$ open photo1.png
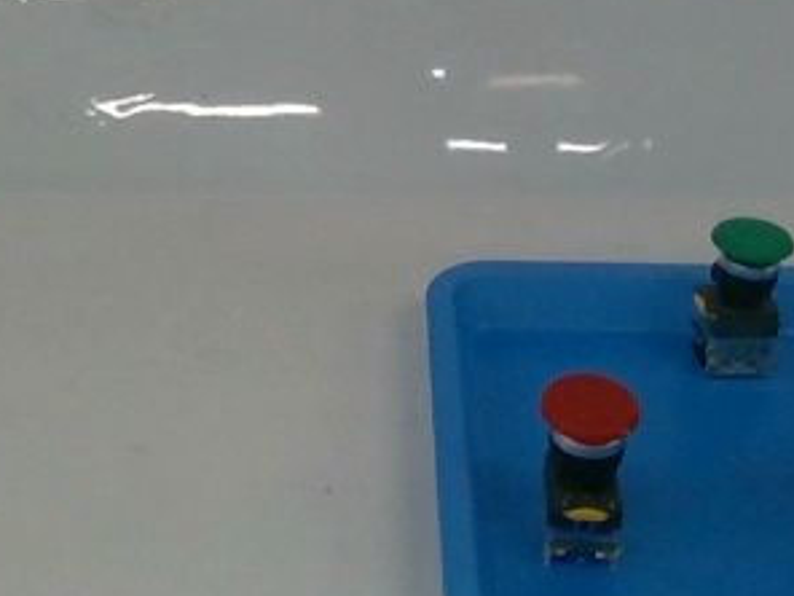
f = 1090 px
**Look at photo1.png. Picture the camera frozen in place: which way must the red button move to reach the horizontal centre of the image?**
left

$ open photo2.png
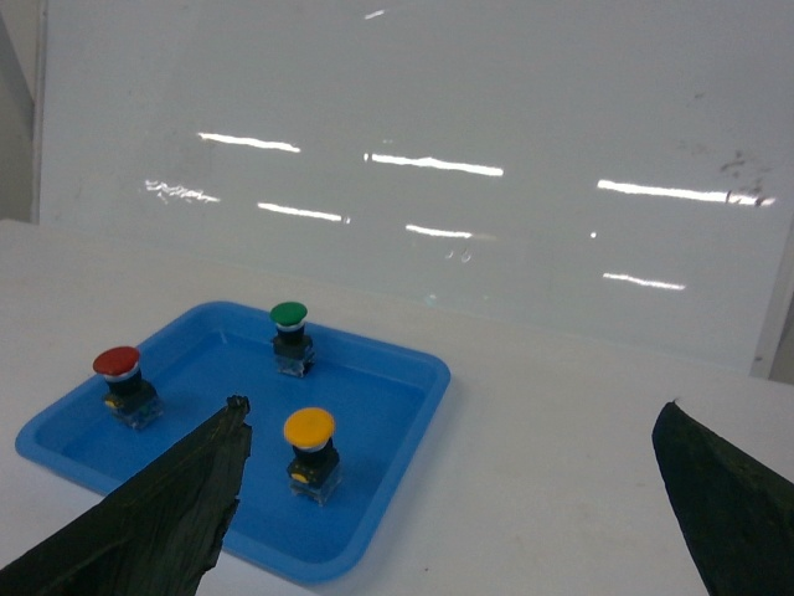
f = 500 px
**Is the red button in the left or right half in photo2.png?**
left

